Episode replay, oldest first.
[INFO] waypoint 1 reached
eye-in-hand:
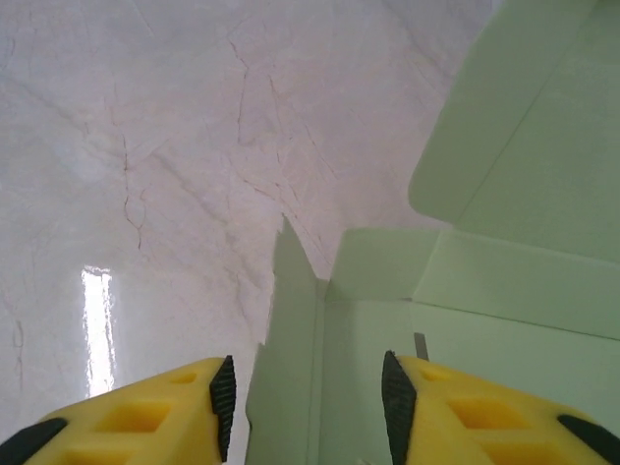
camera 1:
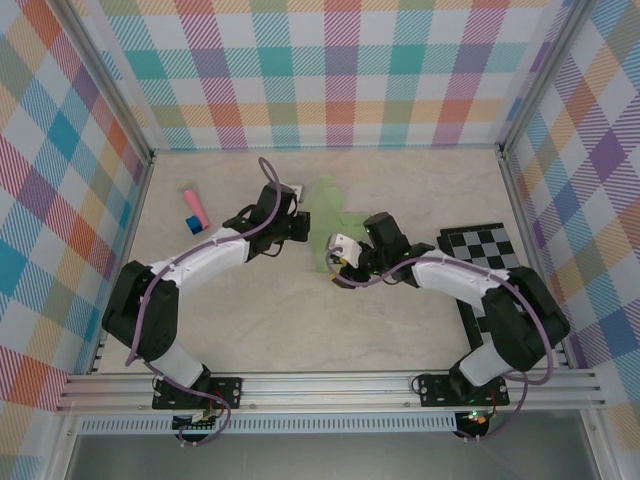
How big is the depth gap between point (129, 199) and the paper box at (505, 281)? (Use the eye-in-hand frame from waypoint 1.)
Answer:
It's 4.9 cm deeper.
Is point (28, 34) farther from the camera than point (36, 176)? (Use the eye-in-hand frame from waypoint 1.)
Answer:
yep
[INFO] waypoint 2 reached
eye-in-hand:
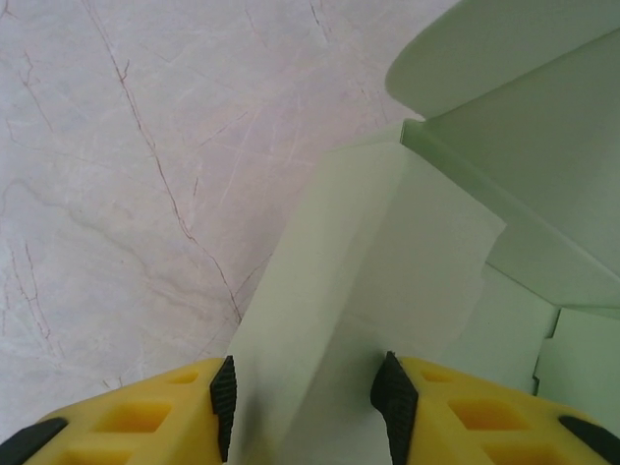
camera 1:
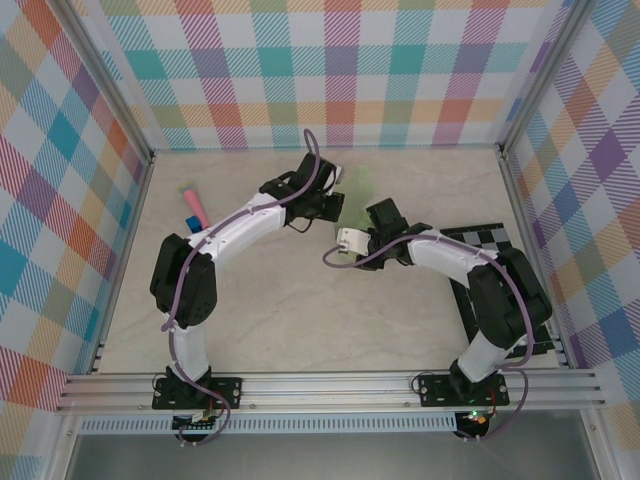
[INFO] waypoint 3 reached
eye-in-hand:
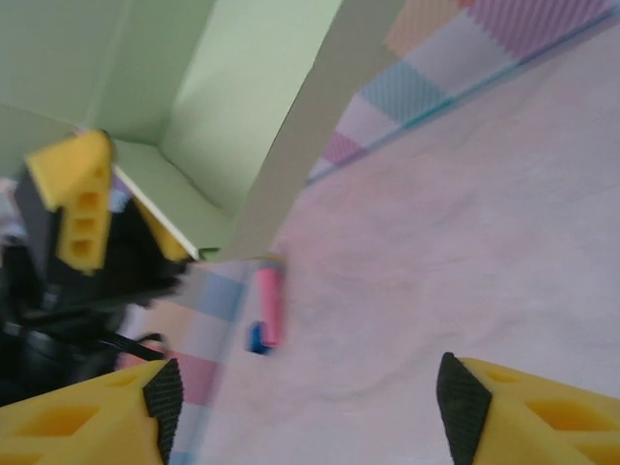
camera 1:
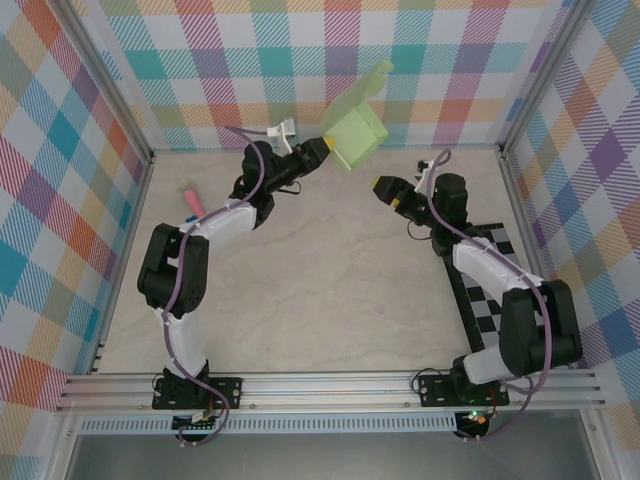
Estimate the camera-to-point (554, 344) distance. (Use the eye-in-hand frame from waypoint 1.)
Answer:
It's about 18.1 cm away.
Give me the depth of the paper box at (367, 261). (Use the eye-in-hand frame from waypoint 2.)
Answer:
The depth is 9.1 cm.
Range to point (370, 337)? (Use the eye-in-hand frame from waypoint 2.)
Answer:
Around 9.3 cm.
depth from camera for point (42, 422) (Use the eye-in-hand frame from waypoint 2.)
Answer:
It's about 6.3 cm away.
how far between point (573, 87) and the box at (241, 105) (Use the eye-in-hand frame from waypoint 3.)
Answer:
About 31.0 cm apart.
